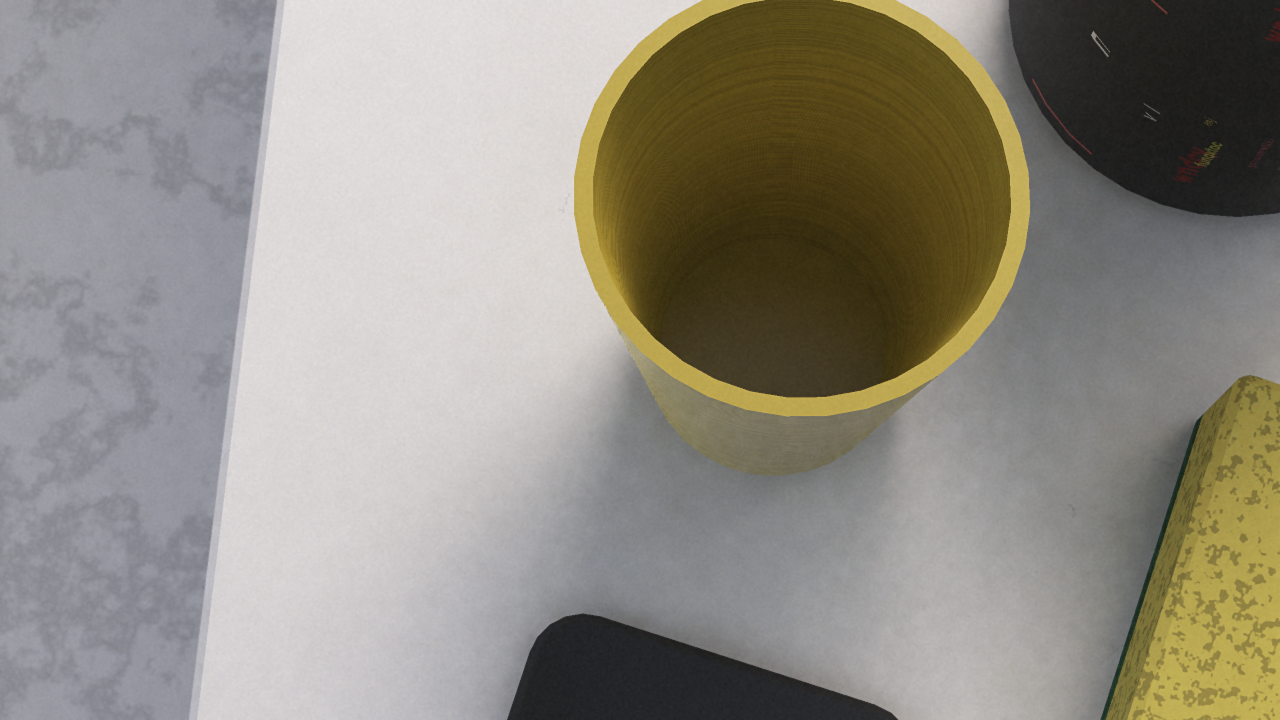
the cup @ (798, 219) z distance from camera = 19in
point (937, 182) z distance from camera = 17in
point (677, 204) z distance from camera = 18in
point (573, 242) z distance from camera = 20in
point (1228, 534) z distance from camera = 18in
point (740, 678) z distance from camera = 19in
